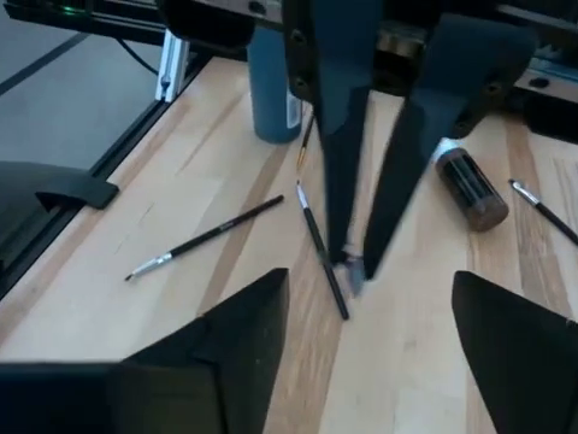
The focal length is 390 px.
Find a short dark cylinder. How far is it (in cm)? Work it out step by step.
Pixel: (472, 192)
Edge pixels: (456, 199), (486, 177)
Size in the image = sqrt((486 - 456)**2 + (199 - 177)**2) = 37 px
Physical size ~ 3.2 cm
Depth = focal length * physical size / size in the image = 390 * 3.2 / 37 = 33.7 cm
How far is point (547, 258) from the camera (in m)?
0.33
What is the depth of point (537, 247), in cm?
33.4
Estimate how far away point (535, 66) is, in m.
0.13
